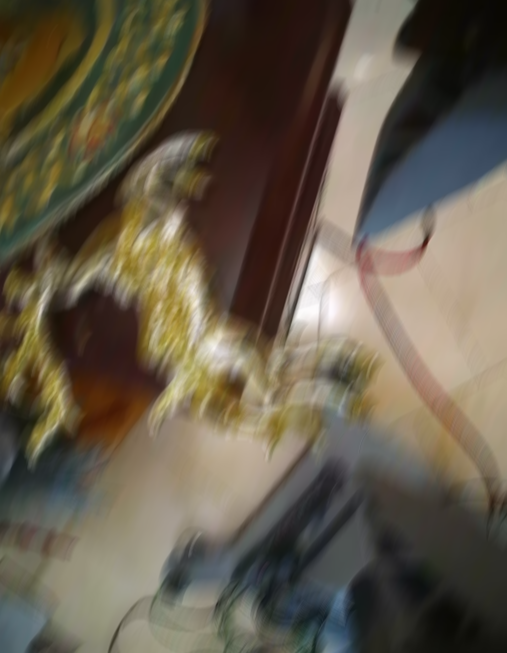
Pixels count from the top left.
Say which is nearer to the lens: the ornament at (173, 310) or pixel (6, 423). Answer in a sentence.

Of the ornament at (173, 310) and pixel (6, 423), the lower depth value goes to the ornament at (173, 310).

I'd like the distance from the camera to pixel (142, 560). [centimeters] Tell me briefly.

The range from the camera to pixel (142, 560) is 86.3 centimetres.

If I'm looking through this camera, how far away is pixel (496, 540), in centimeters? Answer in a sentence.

From where the picture was taken, pixel (496, 540) is about 6.0 centimetres away.

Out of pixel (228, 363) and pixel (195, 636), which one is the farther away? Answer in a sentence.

Of pixel (228, 363) and pixel (195, 636), the more remote from the camera is pixel (195, 636).

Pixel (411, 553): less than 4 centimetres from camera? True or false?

False.

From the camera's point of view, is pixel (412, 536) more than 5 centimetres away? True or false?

True.

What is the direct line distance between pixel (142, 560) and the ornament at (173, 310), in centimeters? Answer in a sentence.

The segment joining pixel (142, 560) and the ornament at (173, 310) has a length of 105.6 centimetres.

